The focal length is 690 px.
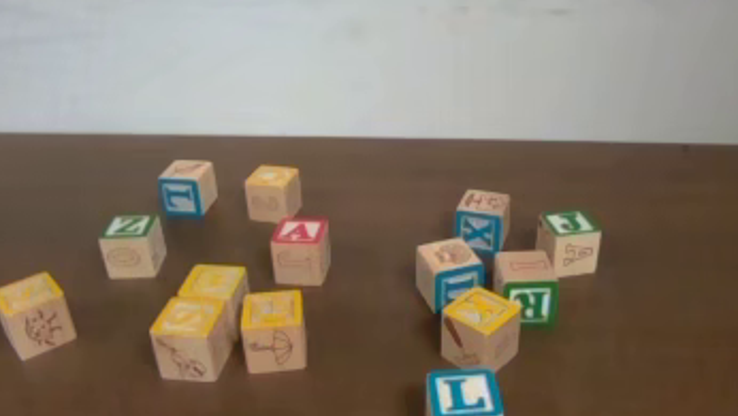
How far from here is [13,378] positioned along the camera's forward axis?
0.37 m

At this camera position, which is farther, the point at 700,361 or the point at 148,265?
the point at 148,265

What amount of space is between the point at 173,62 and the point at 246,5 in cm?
8.8

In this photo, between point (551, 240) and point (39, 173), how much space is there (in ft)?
1.41

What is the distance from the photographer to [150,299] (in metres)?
0.43

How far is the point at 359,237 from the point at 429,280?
97 millimetres

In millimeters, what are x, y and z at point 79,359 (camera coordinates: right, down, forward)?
(-156, 82, 381)

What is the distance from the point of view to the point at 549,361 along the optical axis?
14.20 inches

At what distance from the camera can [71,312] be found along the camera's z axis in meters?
0.42

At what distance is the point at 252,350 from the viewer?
35.8cm

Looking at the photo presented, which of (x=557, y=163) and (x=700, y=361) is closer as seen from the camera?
(x=700, y=361)

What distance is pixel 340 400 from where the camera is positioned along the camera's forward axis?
1.128 feet

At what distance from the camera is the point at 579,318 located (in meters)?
0.39

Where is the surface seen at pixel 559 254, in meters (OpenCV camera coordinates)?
(0.119, 0.029, 0.426)

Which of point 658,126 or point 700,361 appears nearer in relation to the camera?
point 700,361

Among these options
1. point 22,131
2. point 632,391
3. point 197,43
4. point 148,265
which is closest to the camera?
point 632,391

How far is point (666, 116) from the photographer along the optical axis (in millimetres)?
601

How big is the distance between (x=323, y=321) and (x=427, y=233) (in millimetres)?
117

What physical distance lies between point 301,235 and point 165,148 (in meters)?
0.26

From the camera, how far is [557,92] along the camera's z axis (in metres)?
0.60

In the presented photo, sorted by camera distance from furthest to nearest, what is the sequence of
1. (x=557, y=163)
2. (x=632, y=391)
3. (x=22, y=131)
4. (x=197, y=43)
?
(x=22, y=131), (x=197, y=43), (x=557, y=163), (x=632, y=391)

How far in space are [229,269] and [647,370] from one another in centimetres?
23.2

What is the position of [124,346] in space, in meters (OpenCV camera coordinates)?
(-0.135, 0.077, 0.388)
